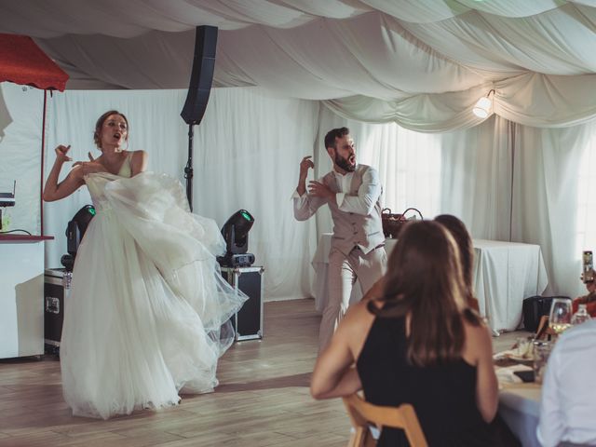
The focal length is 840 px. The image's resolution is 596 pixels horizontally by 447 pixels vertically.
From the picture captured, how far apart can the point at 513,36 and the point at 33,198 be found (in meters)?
3.87

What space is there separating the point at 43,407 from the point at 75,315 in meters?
0.59

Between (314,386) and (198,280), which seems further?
(198,280)

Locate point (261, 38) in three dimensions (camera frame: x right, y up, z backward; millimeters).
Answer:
(-336, 1690, -7660)

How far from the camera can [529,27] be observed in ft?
19.8

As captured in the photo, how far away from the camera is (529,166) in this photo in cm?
833

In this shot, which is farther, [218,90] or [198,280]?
[218,90]

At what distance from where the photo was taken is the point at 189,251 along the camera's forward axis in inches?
202

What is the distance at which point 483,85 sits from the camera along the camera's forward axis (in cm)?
827

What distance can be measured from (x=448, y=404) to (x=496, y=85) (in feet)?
20.8

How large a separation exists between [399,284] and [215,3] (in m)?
4.48

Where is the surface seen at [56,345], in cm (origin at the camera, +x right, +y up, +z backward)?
(-186, -94, -646)

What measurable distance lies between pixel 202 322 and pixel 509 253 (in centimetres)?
353

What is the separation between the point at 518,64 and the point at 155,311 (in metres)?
4.04

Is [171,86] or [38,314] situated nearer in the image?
[38,314]

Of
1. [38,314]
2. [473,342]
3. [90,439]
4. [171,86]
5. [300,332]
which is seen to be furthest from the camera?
[171,86]

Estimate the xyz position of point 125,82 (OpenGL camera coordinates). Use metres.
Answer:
(-1.91, 1.56, -9.27)

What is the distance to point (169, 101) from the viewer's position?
30.1ft

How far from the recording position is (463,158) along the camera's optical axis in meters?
9.03

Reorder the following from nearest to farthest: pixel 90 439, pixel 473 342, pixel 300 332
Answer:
pixel 473 342 → pixel 90 439 → pixel 300 332

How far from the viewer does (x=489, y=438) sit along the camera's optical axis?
2303mm

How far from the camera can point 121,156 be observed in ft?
17.4

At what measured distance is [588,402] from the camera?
211 cm
